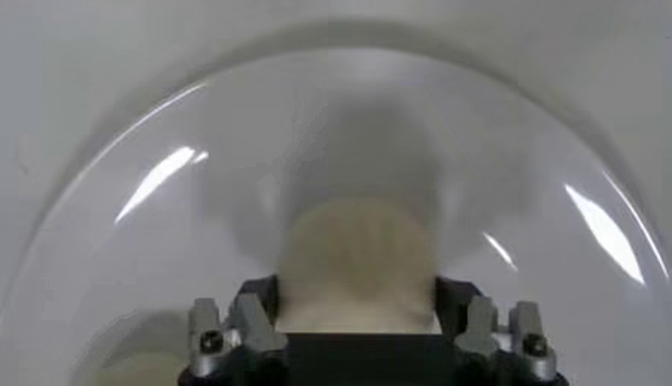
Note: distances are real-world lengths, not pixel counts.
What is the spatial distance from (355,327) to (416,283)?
35mm

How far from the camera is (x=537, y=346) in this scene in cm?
15.3

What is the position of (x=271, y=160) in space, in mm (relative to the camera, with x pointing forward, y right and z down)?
(237, -31, -16)

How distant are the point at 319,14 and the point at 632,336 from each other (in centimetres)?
22.3

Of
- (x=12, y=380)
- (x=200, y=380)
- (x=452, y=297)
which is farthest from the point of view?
(x=12, y=380)

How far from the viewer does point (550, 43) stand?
0.804 feet

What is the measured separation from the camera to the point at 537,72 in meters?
0.245

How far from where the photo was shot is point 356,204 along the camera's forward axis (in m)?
0.238

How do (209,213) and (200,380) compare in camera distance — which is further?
(209,213)

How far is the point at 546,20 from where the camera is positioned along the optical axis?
245mm

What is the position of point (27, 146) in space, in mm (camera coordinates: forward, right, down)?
(242, -155, -23)

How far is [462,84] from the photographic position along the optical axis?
228 mm

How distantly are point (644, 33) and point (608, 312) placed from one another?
14.2cm

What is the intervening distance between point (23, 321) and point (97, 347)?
35mm

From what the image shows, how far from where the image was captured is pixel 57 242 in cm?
22.5

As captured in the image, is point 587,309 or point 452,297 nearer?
point 452,297

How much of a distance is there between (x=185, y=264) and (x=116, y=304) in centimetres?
3.8

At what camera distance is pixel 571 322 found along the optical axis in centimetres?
24.3

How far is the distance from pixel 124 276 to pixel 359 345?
132 millimetres

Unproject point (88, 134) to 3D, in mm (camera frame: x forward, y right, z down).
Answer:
(243, -125, -29)

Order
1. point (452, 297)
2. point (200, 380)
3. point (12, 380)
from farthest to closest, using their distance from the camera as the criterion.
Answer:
point (12, 380), point (452, 297), point (200, 380)

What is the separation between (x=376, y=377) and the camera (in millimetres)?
145
